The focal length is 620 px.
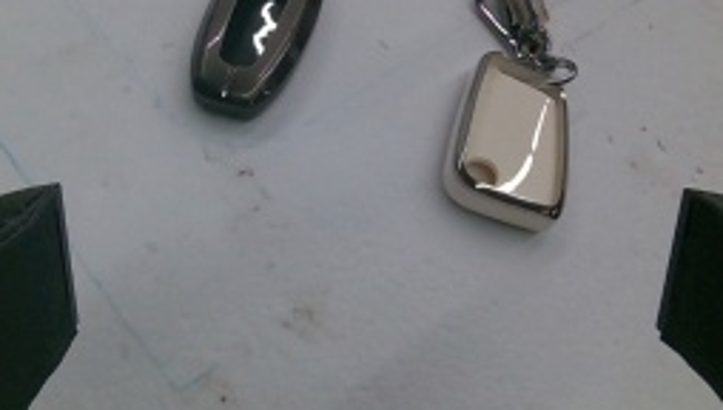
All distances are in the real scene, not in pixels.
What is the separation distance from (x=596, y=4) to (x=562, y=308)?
6.10 inches

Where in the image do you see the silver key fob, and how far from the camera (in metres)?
(505, 138), 0.222 metres

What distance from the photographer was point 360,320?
19.5 centimetres

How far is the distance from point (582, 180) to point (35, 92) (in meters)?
0.20

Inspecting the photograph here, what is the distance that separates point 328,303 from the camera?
0.20 m

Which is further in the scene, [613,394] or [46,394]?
[613,394]

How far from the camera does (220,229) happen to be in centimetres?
20.0

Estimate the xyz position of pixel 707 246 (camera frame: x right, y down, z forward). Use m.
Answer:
(0.049, 0.006, 0.093)

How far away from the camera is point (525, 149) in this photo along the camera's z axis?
221mm

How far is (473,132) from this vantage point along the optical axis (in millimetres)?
220

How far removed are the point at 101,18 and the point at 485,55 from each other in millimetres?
152

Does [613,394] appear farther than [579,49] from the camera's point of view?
No

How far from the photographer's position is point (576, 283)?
0.22m

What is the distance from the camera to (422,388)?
0.19 m

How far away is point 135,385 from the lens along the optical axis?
0.566ft

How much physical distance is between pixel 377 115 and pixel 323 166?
32 millimetres

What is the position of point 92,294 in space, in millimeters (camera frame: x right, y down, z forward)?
(-82, 27, 182)

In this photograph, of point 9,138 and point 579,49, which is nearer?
point 9,138

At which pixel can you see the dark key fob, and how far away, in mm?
(254, 27), 224 mm
